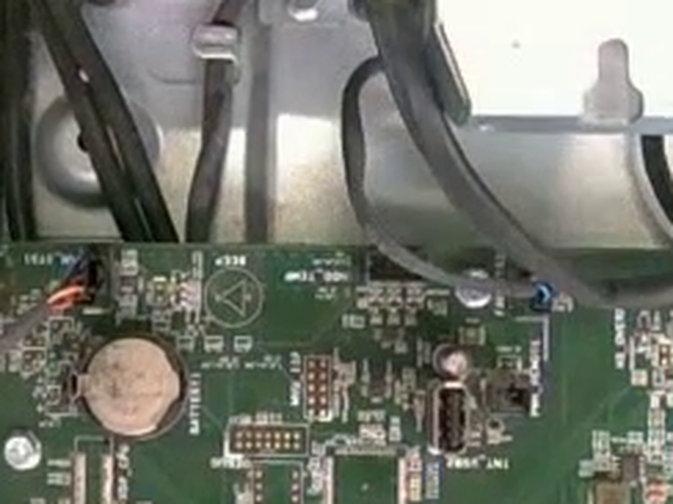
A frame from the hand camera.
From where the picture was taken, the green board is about 228 millimeters away.
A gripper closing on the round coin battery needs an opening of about 21 millimeters.
